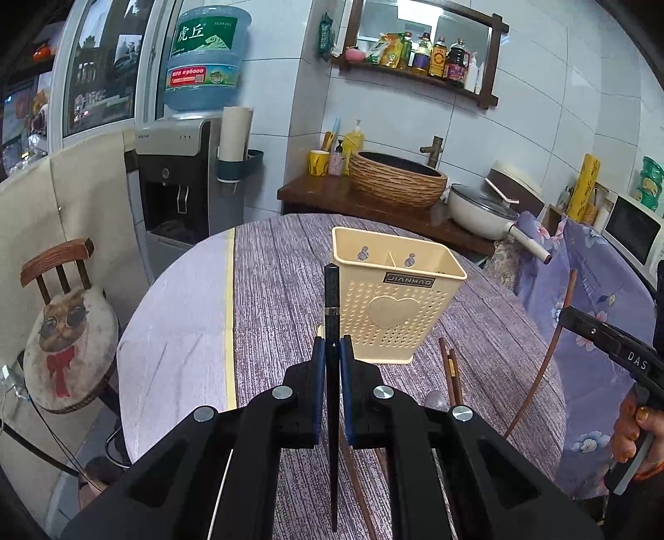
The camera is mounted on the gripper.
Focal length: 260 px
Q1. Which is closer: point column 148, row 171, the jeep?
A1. I'd need a view that shows the jeep, and this one doesn't.

Q2. Can the camera see the black chopstick right now?
A2. Yes.

Q3. Point column 394, row 465 nearer to the lens than point column 545, row 294?
A3. Yes.

Q4. Find a cream utensil holder. Give the pixel, then the depth in centimetres.
A4. column 398, row 307, 26 centimeters

